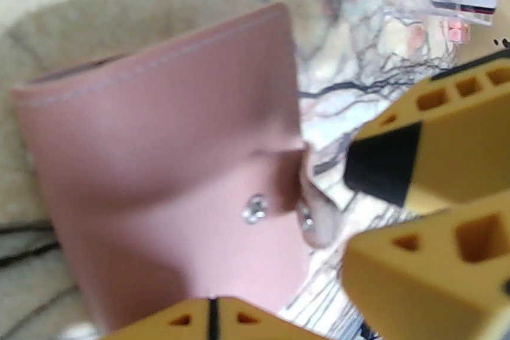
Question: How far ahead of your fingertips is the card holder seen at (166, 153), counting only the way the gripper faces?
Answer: 0.007 metres.

